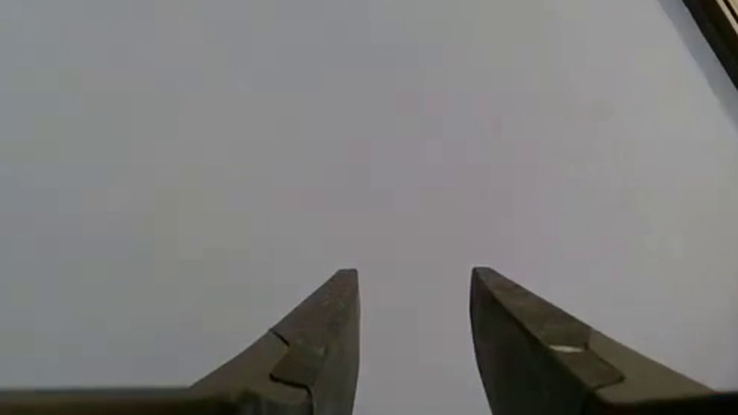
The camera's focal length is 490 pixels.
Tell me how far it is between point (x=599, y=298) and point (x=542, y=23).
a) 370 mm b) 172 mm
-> b
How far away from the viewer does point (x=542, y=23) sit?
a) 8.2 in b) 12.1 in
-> b
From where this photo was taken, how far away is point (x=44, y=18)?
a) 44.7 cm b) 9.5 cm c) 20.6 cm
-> c
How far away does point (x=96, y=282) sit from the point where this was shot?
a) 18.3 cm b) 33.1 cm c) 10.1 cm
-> a
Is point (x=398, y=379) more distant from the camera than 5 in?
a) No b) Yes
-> b
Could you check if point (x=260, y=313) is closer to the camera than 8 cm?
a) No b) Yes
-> a
